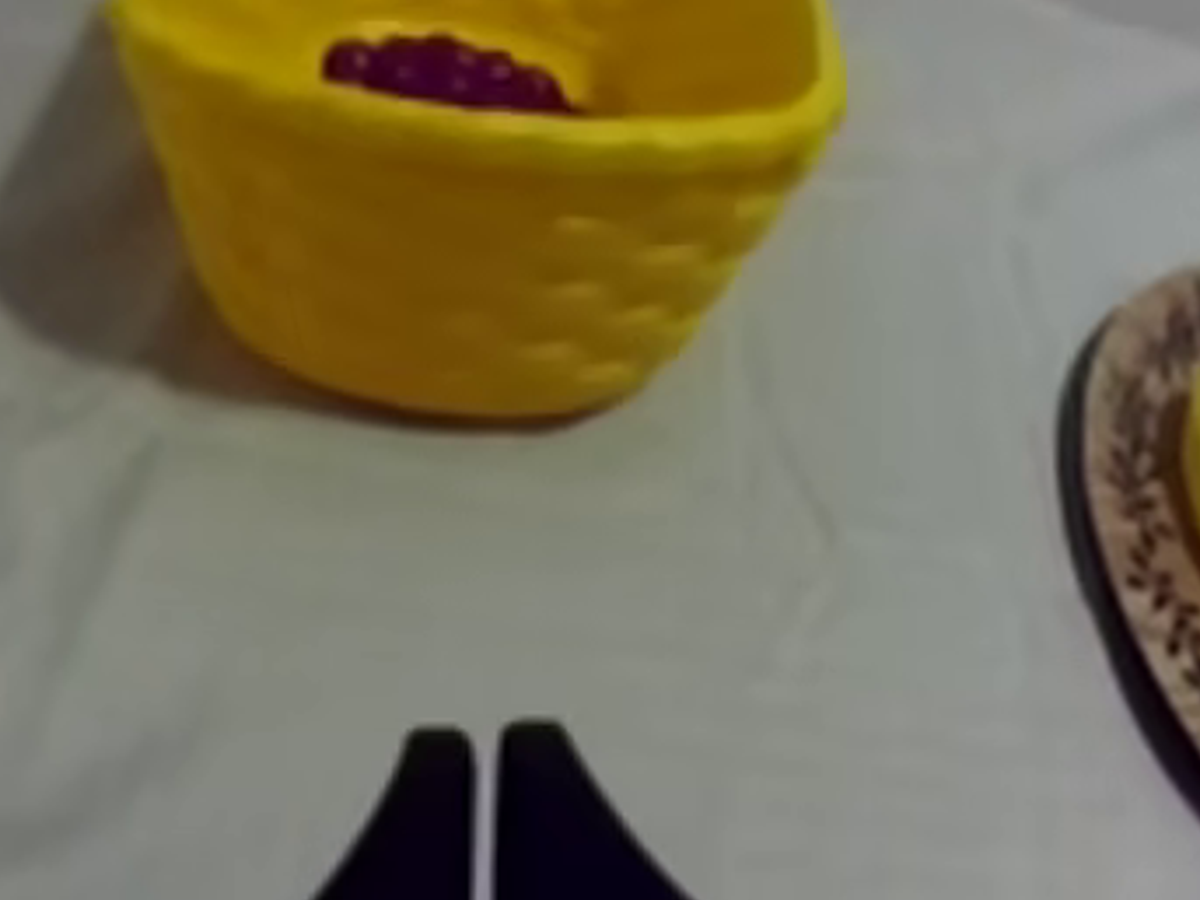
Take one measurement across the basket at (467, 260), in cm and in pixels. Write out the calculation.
True size ≈ 17.9 cm
Edge pixels: (138, 99), (841, 99)
Size in pixels = 841 - 138 = 703 px
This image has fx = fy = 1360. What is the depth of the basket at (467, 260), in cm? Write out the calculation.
Distance = focal length * true size / size in pixels = 1360 * 17.9 / 703 = 34.6 cm
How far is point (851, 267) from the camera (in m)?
0.461
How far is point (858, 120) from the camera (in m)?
0.528
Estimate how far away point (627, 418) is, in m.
0.404
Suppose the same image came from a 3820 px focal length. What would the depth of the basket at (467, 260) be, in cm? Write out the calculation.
Distance = focal length * true size / size in pixels = 3820 * 17.9 / 703 = 97.3 cm
